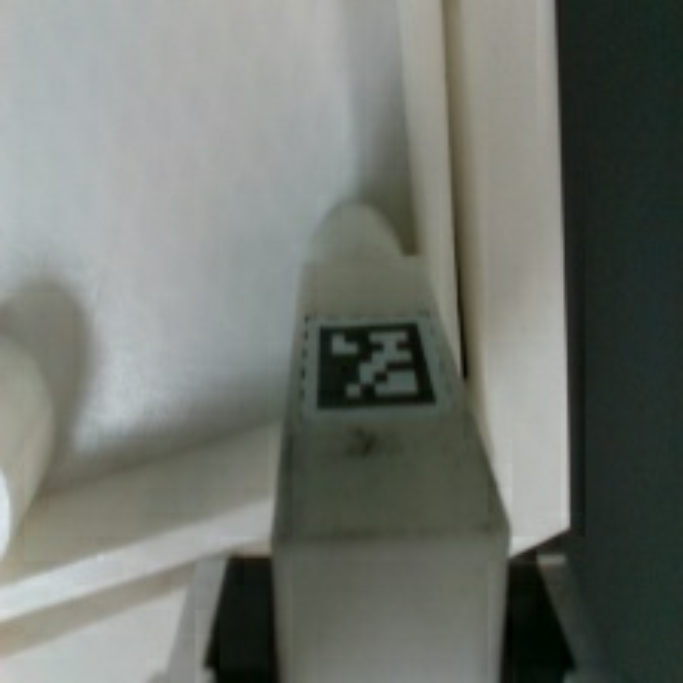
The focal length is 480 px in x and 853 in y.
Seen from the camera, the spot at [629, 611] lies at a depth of 7.1 inches.
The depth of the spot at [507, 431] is 5.0 inches.
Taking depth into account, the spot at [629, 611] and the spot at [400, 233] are 4.9 inches apart.
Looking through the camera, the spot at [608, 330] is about 6.1 inches away.
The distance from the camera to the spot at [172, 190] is 5.4 inches.
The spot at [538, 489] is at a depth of 5.2 inches.
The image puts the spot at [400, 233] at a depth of 5.6 inches.
